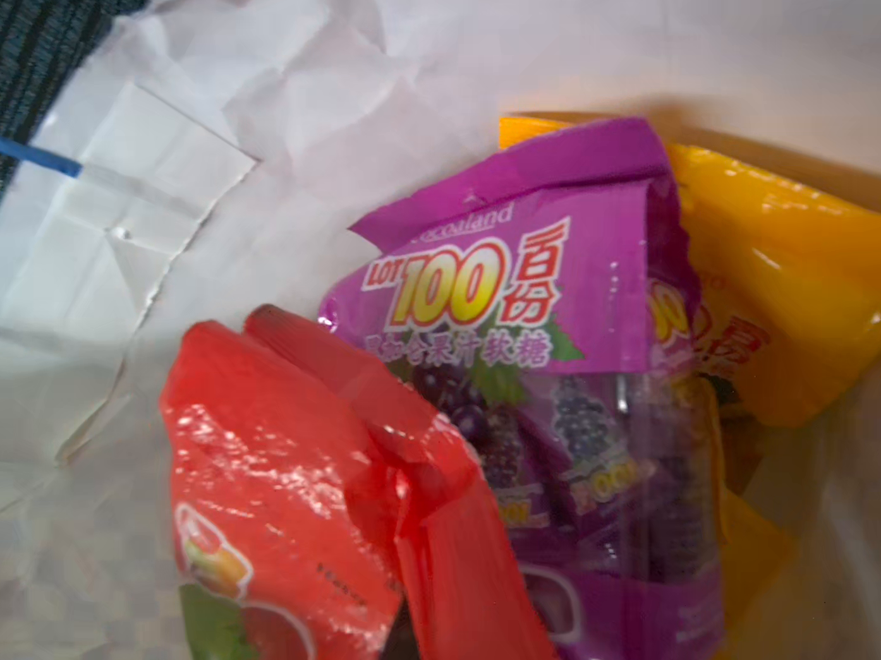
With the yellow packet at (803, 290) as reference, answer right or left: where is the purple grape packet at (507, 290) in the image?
left

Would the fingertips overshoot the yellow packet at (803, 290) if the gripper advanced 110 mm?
yes

